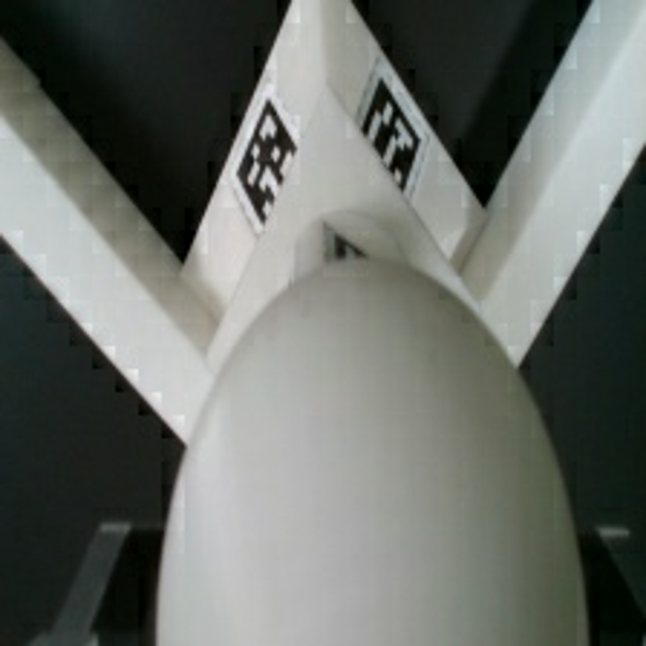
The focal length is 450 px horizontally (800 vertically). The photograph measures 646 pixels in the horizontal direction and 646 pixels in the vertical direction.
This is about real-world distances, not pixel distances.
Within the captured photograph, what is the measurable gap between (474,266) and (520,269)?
0.74 inches

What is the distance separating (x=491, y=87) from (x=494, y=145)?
0.013 m

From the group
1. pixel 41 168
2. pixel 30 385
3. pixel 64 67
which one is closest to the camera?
pixel 41 168

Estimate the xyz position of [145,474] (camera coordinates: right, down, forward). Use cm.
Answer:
(-8.2, 3.9, 20.5)

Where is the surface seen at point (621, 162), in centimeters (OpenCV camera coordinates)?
(9.7, -2.9, 15.1)

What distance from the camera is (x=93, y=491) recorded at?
8.11 inches

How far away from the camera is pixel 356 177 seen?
117 mm

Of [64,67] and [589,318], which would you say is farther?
[589,318]

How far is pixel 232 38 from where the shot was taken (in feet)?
0.557

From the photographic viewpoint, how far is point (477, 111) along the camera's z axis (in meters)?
0.177

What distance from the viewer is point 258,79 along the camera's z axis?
0.566 ft

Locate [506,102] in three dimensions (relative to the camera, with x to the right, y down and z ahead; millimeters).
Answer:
(69, -47, 177)

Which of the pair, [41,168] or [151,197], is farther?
[151,197]

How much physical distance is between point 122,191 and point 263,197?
0.060 metres

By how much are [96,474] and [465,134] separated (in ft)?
0.585

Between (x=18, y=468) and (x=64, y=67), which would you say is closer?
(x=64, y=67)

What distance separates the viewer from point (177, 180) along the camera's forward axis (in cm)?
18.0

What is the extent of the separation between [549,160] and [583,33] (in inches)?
1.37

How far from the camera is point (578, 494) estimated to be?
8.43 inches

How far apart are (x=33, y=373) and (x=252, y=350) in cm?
17.1

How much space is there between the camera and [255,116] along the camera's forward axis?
0.533 feet

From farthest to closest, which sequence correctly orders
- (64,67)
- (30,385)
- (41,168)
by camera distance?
1. (30,385)
2. (64,67)
3. (41,168)

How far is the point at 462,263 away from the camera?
0.582 ft
